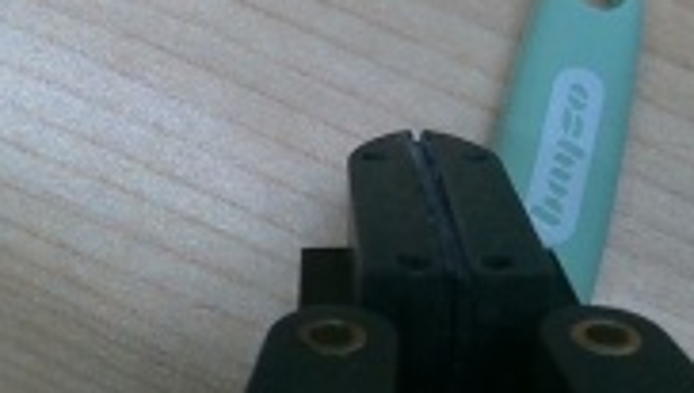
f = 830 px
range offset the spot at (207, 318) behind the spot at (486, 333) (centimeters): 3.6
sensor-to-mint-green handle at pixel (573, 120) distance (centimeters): 11.2
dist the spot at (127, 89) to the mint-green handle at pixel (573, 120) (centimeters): 6.2
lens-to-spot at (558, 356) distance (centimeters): 6.7
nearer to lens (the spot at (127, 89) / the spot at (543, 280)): spot at (543, 280)
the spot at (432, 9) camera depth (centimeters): 12.2
